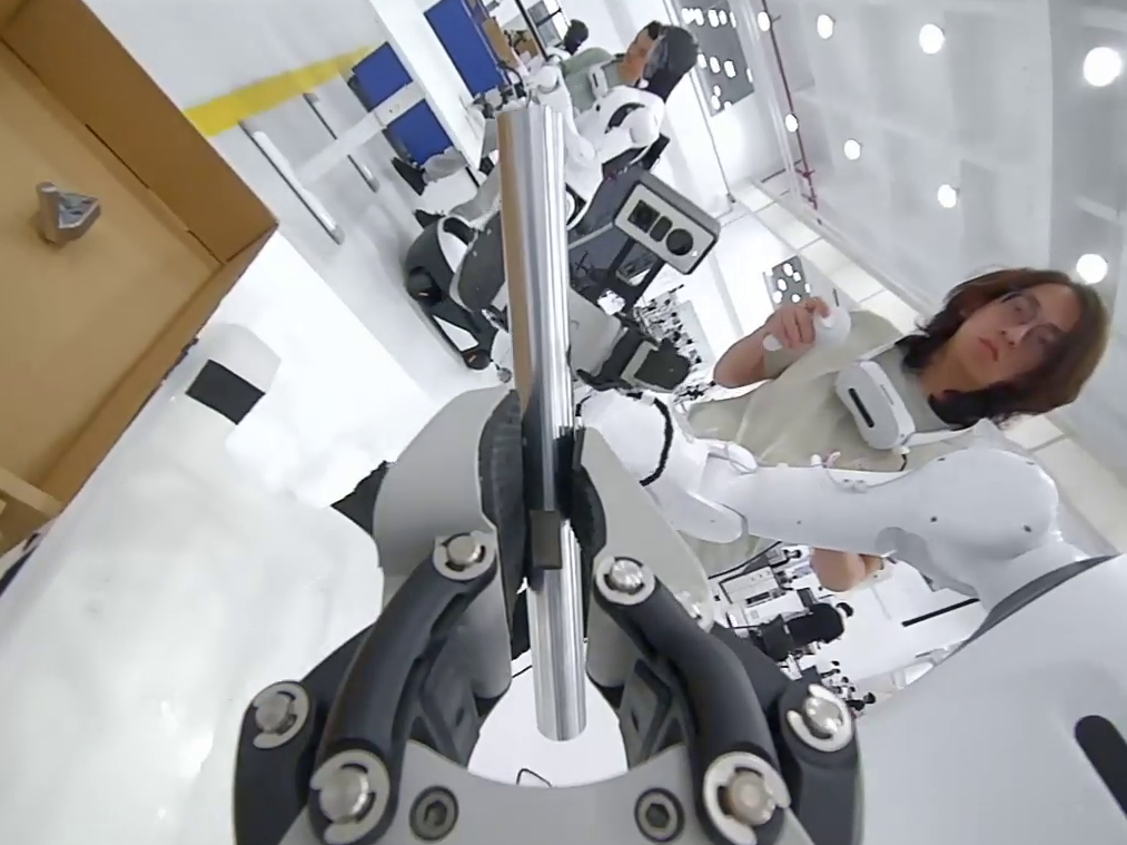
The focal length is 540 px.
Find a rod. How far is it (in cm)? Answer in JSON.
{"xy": [534, 288], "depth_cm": 11.5}
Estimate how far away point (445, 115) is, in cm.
183.1
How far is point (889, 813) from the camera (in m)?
0.357
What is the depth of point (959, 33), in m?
3.376
